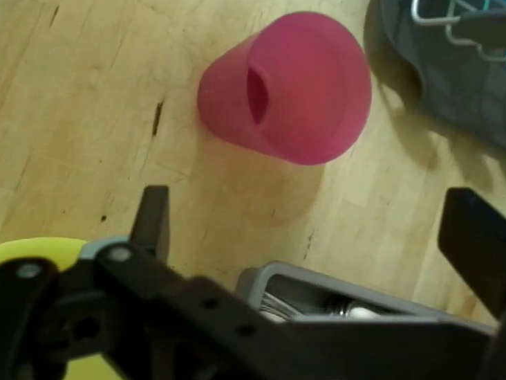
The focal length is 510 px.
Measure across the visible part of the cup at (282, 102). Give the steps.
Real size ≈ 7.5 cm
Edges: (266, 155), (311, 12)
Size in pixels = √((311 - 266)² + (155 - 12)²) = 150 px
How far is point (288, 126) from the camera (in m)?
0.32
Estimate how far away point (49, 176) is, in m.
0.28
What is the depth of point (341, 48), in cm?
26.8
